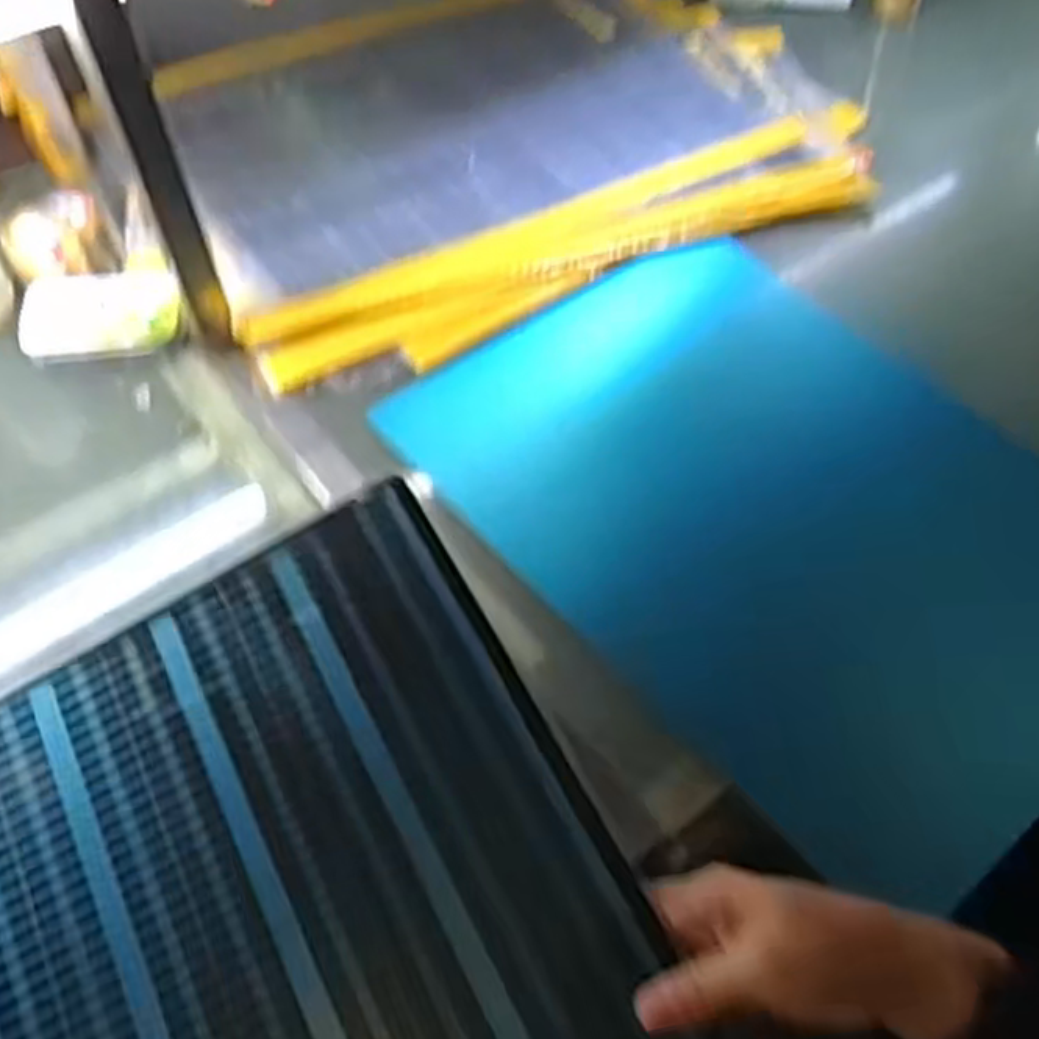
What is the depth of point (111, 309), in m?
0.768
